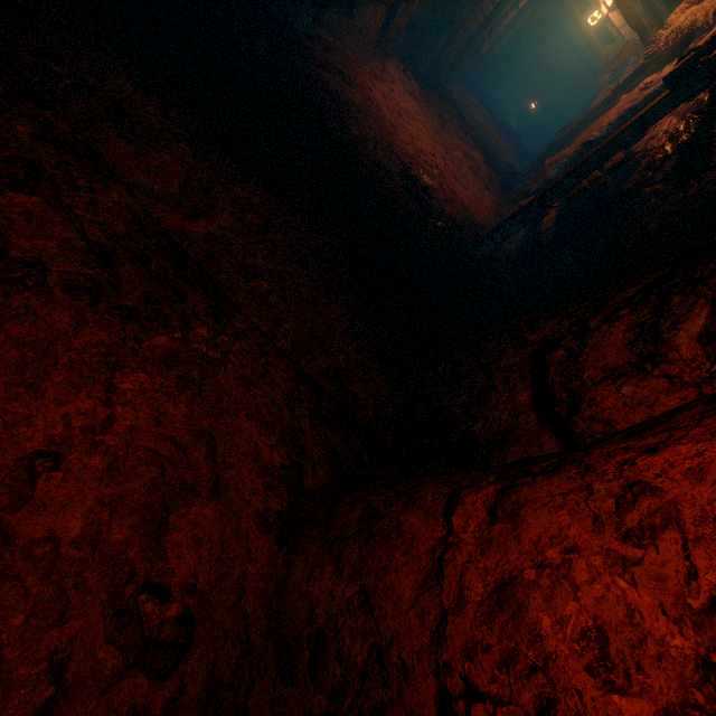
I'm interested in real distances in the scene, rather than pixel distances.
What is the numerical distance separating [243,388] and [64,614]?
109 cm

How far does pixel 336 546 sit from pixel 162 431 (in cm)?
93

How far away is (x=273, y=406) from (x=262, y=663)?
1.12 meters

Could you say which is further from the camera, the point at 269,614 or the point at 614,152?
the point at 614,152

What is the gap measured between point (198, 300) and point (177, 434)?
0.82 m

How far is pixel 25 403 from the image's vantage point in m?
1.39

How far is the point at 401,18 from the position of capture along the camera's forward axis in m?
6.73

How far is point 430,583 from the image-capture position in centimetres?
128

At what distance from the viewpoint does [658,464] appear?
1.14 m

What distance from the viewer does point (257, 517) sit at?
171 centimetres

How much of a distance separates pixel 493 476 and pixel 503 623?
1.79 ft

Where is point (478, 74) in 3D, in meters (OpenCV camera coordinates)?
(4.85, -11.44, 14.44)

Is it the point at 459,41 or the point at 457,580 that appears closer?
the point at 457,580

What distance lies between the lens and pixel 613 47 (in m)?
12.1

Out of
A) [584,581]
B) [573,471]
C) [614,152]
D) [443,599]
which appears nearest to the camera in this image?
[584,581]

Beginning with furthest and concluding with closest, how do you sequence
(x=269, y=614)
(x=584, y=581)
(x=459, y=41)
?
1. (x=459, y=41)
2. (x=269, y=614)
3. (x=584, y=581)

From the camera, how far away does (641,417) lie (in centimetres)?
169

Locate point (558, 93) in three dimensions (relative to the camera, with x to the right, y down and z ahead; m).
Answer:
(12.76, -16.81, 22.75)

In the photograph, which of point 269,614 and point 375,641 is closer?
point 375,641

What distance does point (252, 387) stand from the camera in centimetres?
200

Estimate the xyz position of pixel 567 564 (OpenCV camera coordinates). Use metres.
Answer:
(0.66, 0.65, 1.12)

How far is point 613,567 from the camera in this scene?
1.05 m

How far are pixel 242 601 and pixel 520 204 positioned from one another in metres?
8.02
